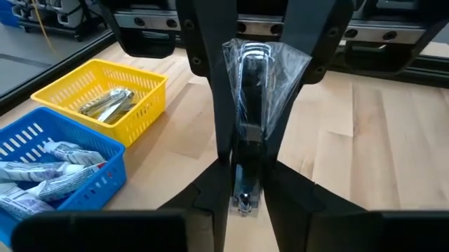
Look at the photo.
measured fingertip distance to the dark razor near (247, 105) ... 1.4in.
